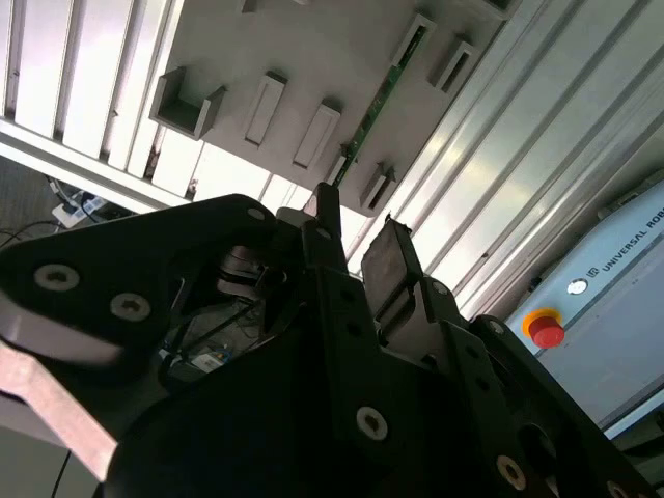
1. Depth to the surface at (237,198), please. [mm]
116 mm
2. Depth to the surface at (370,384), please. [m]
0.073 m
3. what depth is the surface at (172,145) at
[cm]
35.3 cm
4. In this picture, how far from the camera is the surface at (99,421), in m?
0.061 m
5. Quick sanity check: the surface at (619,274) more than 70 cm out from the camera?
No
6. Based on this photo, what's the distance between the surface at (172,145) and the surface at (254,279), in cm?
28.5 cm
